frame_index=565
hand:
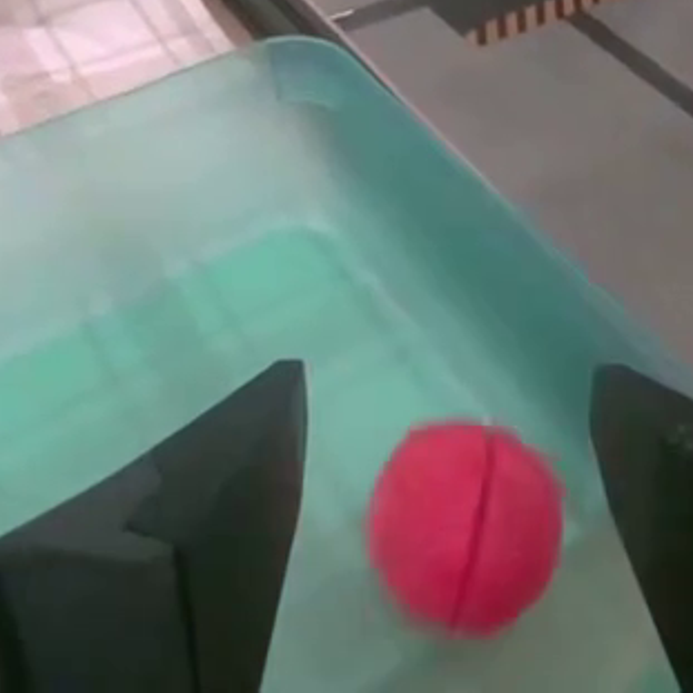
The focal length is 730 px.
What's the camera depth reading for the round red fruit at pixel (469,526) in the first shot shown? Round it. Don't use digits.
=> Fifteen centimetres.
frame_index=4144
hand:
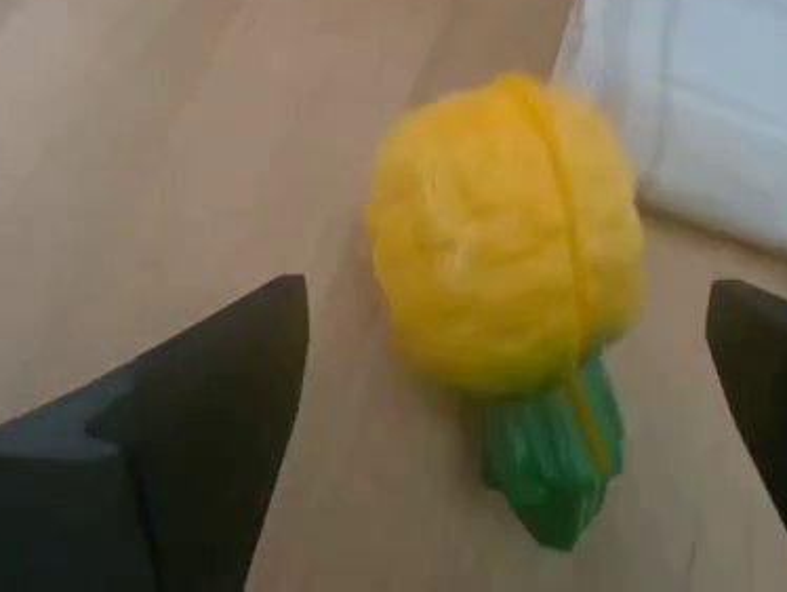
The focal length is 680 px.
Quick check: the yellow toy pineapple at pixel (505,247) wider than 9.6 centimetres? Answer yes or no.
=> No.
